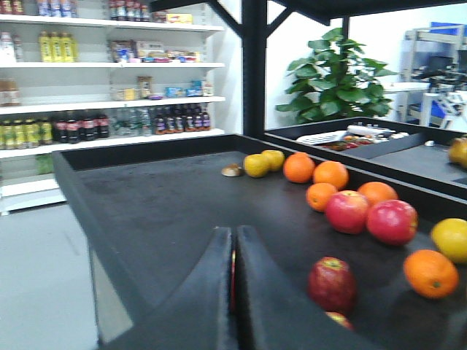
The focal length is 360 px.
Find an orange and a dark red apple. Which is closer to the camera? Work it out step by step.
Orange: pixel (432, 275), depth ~ 54.9 cm
Dark red apple: pixel (392, 219), depth ~ 69.9 cm
Comparison: 54.9 < 69.9
Closer to the camera: orange
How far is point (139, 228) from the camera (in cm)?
79.8
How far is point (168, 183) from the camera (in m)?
1.095
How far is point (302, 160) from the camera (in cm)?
108.7
